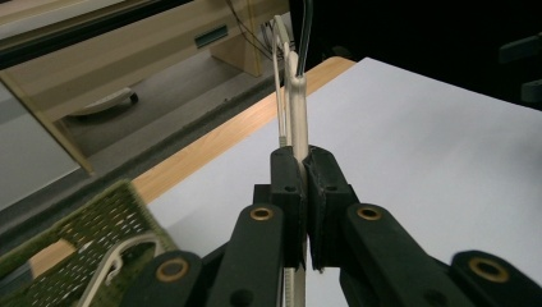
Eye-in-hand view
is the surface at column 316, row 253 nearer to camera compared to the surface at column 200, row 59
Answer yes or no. yes
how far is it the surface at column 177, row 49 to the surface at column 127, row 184 The segment joining the surface at column 177, row 49 and the surface at column 127, row 184 has a length of 50.5 inches.
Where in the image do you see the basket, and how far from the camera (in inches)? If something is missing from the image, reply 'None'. column 82, row 230, 12.7 inches
